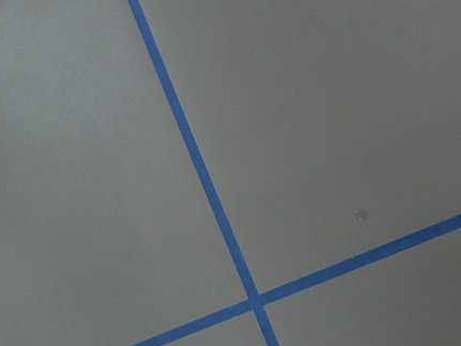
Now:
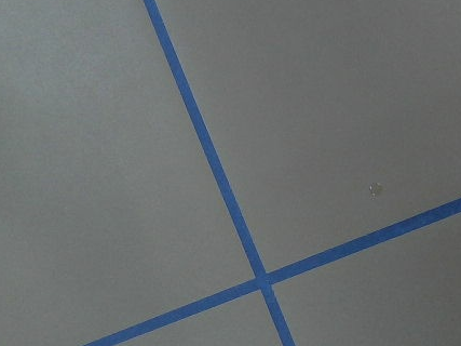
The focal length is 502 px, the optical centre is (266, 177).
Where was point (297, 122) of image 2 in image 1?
[287, 150]
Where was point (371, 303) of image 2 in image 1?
[359, 322]
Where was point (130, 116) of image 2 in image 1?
[129, 144]
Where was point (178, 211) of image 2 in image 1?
[175, 234]
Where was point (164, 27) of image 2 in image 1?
[161, 60]
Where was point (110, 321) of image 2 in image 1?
[110, 341]
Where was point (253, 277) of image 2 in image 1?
[246, 298]
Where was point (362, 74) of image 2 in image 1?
[347, 104]
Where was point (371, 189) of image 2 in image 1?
[358, 214]
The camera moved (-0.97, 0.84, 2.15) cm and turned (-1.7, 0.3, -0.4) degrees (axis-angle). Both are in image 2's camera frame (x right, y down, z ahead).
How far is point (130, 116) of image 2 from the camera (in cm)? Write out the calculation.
In image 1: (129, 144)
Lens distortion: small
With the camera's turn undone = (129, 144) rotated by (1.7, -0.3, 0.4) degrees = (126, 128)
Parallax in y = 128 − 116 = 12 px
Pixels from centre = 128 − 177 = -49 px
Depth = (focal length × move down − pixels from centre × move ahead) ÷ parallax = (502 × 0.84 − (-49) × 2.15) ÷ 12 = (421.68 − (-105.35)) ÷ 12 = 527.03 ÷ 12 = 43.9 cm
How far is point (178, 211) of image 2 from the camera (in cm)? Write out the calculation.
In image 1: (175, 234)
Lens distortion: small
With the camera's turn undone = (175, 234) rotated by (1.7, -0.3, 0.4) degrees = (172, 218)
Parallax in y = 218 − 211 = 7 px, too small to triangulate
Estimated depth ≈ 43.8 cm
